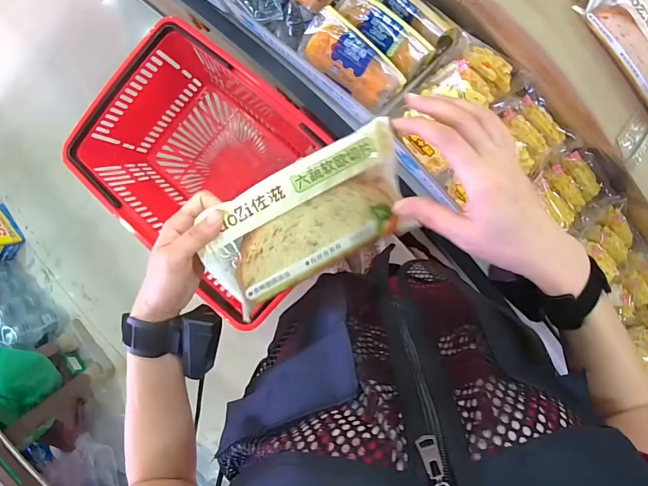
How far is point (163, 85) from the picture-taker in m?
0.71

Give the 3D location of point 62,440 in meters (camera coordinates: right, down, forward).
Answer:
(-0.997, 0.748, 1.166)

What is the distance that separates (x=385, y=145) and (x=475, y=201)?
0.12 meters

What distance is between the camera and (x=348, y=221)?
1.127ft

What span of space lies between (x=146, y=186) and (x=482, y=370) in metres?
0.72

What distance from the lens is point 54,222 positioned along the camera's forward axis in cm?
146.7

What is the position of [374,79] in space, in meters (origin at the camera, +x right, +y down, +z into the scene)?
(0.063, -0.198, 0.458)

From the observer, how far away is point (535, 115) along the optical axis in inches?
18.43

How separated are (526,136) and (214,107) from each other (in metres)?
0.65

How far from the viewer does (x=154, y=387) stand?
33.4 cm

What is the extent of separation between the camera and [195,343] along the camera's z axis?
0.34 m

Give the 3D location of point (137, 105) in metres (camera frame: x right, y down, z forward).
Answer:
(-0.354, -0.270, 0.685)

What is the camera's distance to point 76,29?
1319mm

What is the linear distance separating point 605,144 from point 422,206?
0.30m

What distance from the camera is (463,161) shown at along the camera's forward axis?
25.3 centimetres

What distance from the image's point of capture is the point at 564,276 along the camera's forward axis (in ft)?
0.81

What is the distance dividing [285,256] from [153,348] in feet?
0.49
